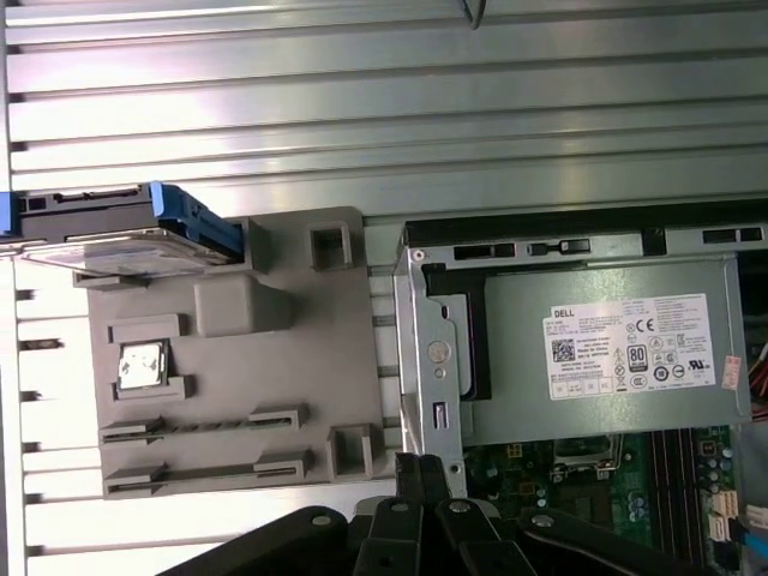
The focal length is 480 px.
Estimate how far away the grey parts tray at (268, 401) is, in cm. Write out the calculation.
True span ≈ 21.7 cm
Edges: (95, 370), (374, 340)
Apparent span = sqrt((374 - 95)^2 + (370 - 340)^2) = 281 px
Depth = focal length * true span / apparent span = 480 * 21.7 / 281 = 37.1 cm
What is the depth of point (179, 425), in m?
0.362
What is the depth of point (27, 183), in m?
0.377
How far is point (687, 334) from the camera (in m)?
0.217
